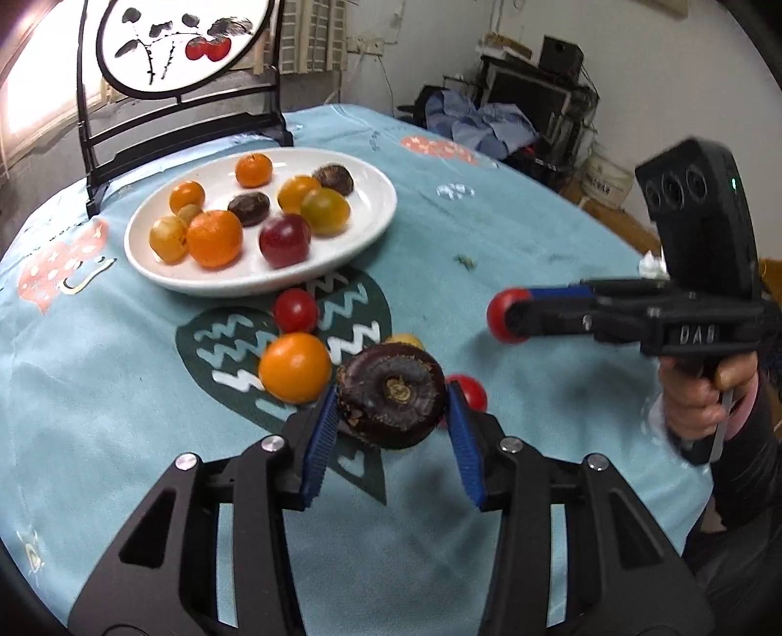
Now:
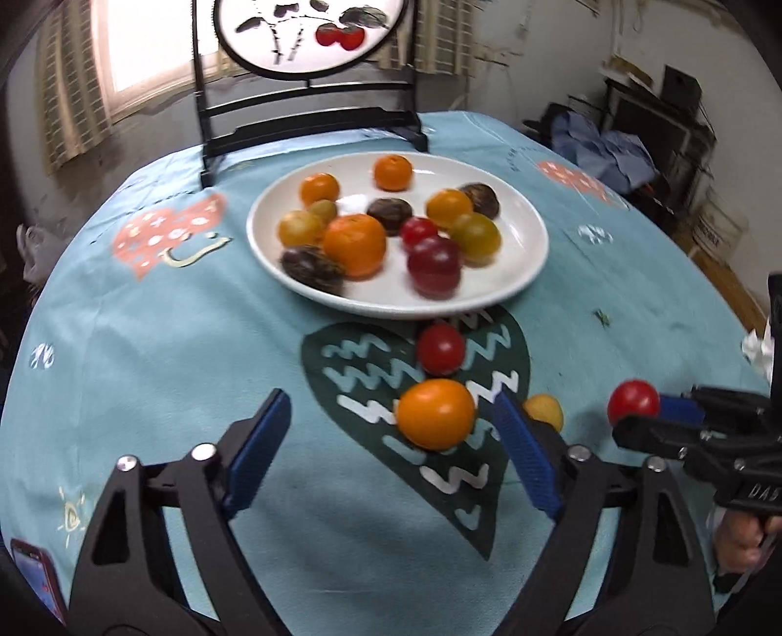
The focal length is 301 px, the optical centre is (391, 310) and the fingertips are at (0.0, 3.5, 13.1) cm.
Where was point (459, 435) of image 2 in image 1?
[317, 382]
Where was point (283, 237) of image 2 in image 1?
[153, 243]
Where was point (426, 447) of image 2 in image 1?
[294, 402]
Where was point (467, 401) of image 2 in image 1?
[318, 347]
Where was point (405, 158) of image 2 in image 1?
[264, 155]
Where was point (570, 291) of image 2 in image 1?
[431, 244]
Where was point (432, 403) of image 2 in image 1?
[285, 356]
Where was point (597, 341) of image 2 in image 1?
[463, 283]
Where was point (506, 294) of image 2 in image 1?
[352, 251]
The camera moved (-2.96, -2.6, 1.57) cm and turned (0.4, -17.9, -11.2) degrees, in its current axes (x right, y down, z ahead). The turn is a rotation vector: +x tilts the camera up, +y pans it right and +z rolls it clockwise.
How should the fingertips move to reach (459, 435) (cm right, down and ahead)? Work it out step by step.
Same point in image 1: (317, 382)
Lens distortion: too large to triangulate
Depth: about 13.1 cm
Right of the camera: about 3.2 cm
Down from the camera: about 5.9 cm
From the fingertips = (right, down, depth) - fingertips = (3.2, 5.9, 13.1) - (0.0, 3.5, 13.1) = (3.2, 2.4, 0.0) cm
Between the fingers? no
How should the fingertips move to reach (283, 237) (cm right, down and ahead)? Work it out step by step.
Same point in image 1: (153, 243)
Lens distortion: too large to triangulate
Depth: about 20.7 cm
Right of the camera: about -7.9 cm
Down from the camera: about -5.3 cm
From the fingertips = (right, down, depth) - fingertips = (-7.9, -5.3, 20.7) - (0.0, 3.5, 13.1) = (-7.9, -8.8, 7.6) cm
Between the fingers? no
